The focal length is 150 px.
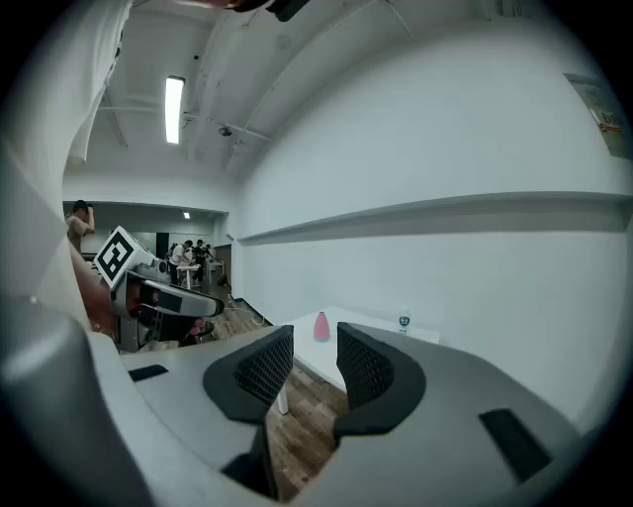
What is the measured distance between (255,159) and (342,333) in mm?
3414

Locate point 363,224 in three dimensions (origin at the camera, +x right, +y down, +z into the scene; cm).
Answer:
(38.6, -22.1, 112.2)

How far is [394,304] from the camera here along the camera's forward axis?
0.906 metres

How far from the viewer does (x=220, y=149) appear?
8.106 ft

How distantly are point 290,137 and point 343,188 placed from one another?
4.384 ft

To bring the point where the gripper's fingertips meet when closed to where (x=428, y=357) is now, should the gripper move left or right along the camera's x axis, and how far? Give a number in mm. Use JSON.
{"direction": "right", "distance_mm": 62}

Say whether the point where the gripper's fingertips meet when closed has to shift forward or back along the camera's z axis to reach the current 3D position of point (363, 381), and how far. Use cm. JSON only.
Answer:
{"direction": "back", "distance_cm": 3.2}

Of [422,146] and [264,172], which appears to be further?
[264,172]

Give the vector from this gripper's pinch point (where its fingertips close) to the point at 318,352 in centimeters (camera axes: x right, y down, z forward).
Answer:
(3.2, 41.1, 52.2)

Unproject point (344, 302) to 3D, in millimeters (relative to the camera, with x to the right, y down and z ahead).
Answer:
(260, 419, 1214)

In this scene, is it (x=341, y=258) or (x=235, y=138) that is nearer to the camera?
(x=341, y=258)

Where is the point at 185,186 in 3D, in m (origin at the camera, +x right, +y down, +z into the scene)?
(-2.828, -1.458, 2.560)

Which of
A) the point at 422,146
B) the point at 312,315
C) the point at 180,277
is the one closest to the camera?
the point at 422,146

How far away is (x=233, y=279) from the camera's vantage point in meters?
3.421

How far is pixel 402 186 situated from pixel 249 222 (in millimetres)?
2499

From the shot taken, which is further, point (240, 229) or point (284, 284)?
point (240, 229)

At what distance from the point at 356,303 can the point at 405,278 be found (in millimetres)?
427

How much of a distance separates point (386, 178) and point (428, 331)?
97.2cm

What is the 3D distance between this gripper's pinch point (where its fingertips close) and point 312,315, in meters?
1.038

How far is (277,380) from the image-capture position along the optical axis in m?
0.088

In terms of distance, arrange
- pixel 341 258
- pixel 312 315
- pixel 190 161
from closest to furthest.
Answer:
pixel 312 315, pixel 341 258, pixel 190 161

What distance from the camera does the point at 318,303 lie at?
4.742ft

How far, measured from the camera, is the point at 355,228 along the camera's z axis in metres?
1.173

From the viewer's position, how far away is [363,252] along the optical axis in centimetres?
111.1

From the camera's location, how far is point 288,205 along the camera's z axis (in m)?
1.639

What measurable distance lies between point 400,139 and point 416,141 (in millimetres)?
114

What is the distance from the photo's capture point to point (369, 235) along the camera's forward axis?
1.081m
